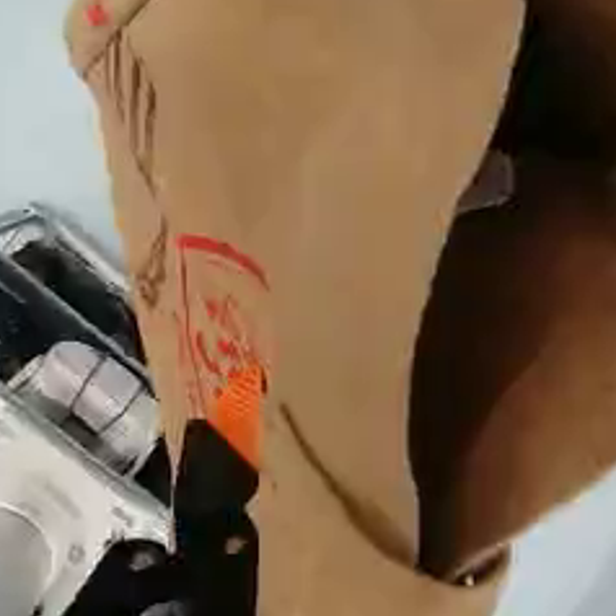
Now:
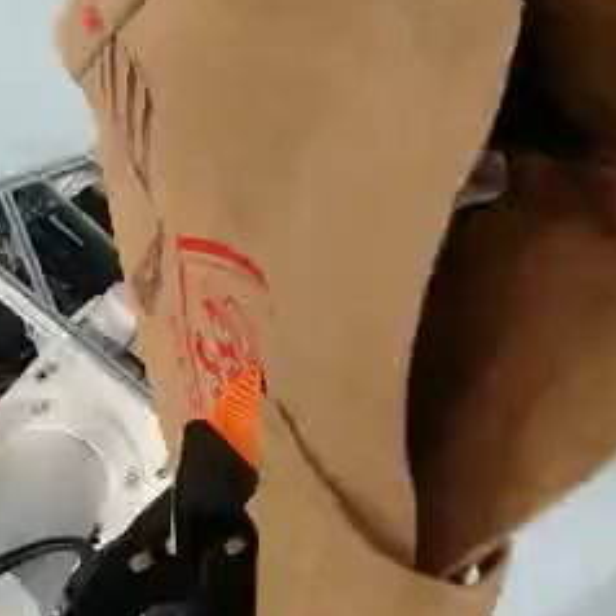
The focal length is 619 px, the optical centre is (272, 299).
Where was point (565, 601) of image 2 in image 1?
[591, 574]
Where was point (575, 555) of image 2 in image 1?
[588, 522]
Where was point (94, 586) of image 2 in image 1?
on the gripper
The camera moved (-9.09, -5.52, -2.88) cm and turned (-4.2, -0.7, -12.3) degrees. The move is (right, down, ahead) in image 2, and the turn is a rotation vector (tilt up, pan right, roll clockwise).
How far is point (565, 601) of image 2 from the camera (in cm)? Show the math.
Same point in image 1: (591, 574)
Lens distortion: small
Corrected for the turn = (591, 574) rotated by (4.2, 0.7, 12.3) degrees = (530, 583)
Disparity in x = 530 - 565 = -35 px
Pixels from centre = 530 - 272 = 258 px
Depth = (focal length * move right - pixels from centre * move ahead) / disparity = (619 * (-9.09) - 258 * (-2.88)) / (-35) = (-5626.71 - (-743.04)) / (-35) = -4883.67 / (-35) = 139.5 cm
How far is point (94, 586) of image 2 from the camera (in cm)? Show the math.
Same point in image 1: it moves with the camera, so can't triangulate
Depth by eye: about 12.1 cm
